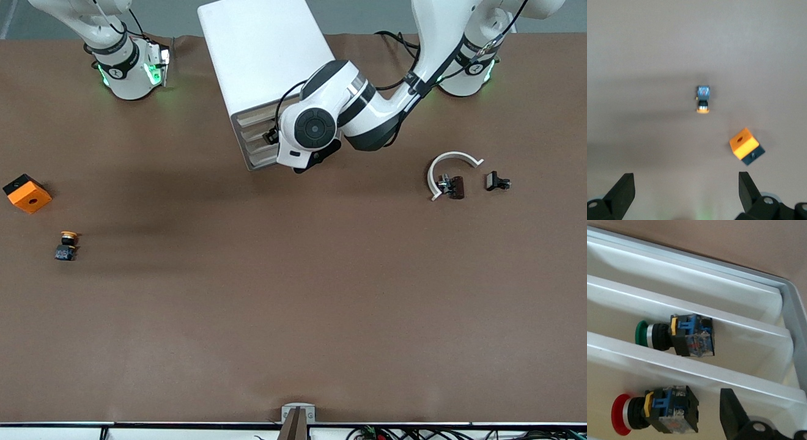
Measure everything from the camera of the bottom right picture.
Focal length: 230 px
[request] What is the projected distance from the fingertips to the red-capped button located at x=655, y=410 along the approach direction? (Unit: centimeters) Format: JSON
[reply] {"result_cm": 3.7}
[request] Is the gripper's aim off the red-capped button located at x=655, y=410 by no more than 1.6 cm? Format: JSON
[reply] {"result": false}
